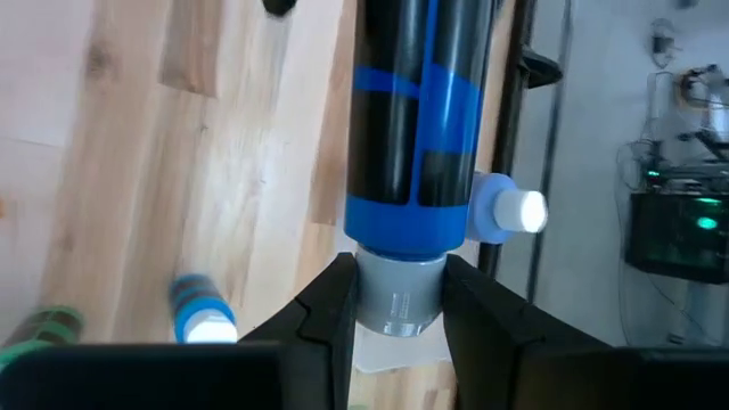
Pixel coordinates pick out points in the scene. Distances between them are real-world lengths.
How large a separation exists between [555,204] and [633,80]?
1.134 meters

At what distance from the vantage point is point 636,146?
244.9 cm

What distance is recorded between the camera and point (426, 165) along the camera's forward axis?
0.282 feet

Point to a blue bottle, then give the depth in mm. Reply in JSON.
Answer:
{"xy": [418, 108], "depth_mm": 83}

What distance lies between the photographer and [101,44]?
0.248 metres

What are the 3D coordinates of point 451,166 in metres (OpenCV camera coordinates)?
(0.021, -0.010, 0.087)

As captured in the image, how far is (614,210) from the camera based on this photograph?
2351 mm

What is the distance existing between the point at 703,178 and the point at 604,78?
934 millimetres

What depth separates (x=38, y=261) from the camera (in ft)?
0.780

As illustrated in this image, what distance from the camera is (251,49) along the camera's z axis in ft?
0.978

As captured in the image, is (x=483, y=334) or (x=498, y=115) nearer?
(x=483, y=334)

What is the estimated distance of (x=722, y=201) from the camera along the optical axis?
2.076 m

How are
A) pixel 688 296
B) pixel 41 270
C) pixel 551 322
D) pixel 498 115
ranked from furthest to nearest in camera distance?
1. pixel 688 296
2. pixel 498 115
3. pixel 41 270
4. pixel 551 322

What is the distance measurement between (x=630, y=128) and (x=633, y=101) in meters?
0.175

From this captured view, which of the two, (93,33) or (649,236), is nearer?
(93,33)

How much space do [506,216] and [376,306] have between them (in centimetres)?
17.3

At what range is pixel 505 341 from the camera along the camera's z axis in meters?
0.064

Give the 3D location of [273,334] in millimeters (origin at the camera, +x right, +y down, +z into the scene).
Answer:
(-15, 21, 61)
